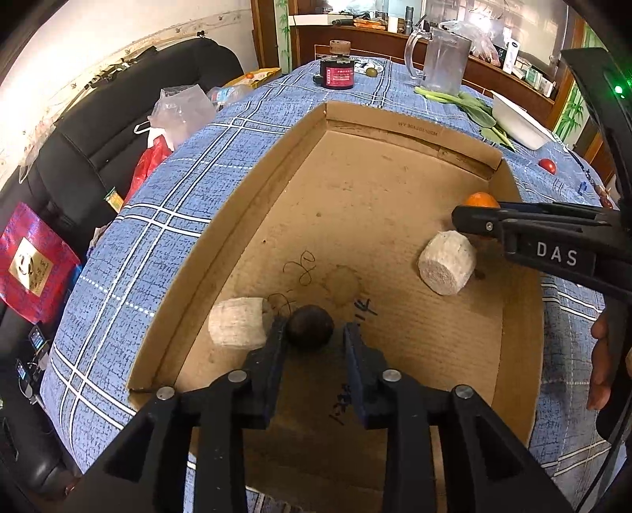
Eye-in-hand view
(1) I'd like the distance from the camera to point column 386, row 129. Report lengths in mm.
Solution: 218 millimeters
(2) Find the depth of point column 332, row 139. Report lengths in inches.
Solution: 9.2 inches
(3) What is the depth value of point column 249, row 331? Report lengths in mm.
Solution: 112 millimeters
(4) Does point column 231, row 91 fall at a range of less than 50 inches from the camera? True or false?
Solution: true
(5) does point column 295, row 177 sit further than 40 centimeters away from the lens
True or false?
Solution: false
